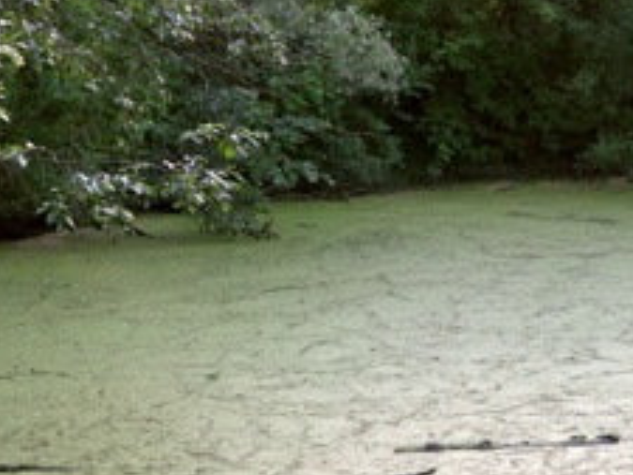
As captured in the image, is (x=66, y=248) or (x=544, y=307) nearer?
(x=544, y=307)

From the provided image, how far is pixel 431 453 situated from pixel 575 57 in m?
9.62

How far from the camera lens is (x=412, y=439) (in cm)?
348

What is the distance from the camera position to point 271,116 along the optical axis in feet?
32.2

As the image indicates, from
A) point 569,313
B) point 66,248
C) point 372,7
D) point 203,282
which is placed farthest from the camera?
point 372,7

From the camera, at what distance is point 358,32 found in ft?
29.6

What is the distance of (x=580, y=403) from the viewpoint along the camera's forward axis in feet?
12.5

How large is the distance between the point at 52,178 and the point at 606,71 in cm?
617

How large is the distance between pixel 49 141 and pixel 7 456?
13.5ft

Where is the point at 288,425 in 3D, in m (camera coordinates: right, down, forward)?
(-0.07, 0.49, 3.66)

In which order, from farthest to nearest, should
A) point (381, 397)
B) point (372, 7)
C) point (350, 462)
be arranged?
point (372, 7), point (381, 397), point (350, 462)

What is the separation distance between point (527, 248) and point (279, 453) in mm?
4069

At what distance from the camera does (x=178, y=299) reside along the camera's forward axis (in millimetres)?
5795

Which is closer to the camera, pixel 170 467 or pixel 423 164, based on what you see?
pixel 170 467

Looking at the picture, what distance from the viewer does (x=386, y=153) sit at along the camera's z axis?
11.5 meters

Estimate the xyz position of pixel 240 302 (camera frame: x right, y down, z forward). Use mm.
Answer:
(-302, 260, 5674)

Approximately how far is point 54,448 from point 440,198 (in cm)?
718

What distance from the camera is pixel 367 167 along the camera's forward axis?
11.1 meters

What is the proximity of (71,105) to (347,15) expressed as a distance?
2.19m

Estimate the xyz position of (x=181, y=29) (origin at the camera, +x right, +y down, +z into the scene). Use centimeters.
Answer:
(-33, -52, 350)

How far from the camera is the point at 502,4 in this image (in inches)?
495

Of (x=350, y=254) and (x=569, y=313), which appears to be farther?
(x=350, y=254)

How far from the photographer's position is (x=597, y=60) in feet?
39.8
